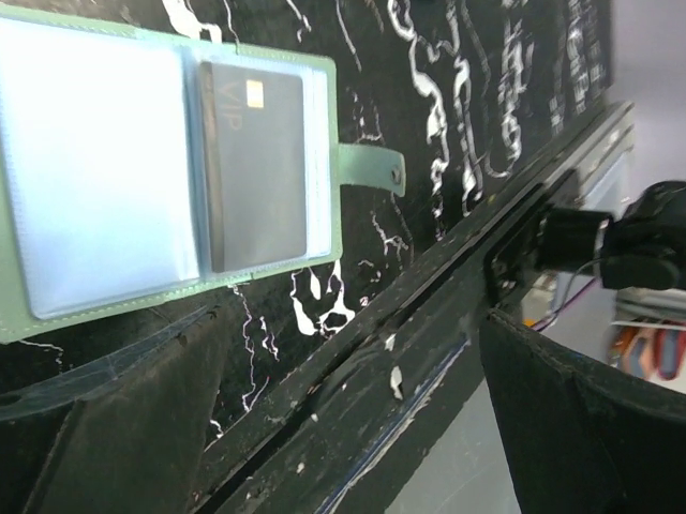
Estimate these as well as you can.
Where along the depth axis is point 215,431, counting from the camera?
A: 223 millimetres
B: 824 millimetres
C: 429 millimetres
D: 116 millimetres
A: 223 millimetres
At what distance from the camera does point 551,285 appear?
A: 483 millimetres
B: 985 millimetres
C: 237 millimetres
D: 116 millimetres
A: 483 millimetres
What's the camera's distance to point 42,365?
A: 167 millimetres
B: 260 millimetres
A: 167 millimetres
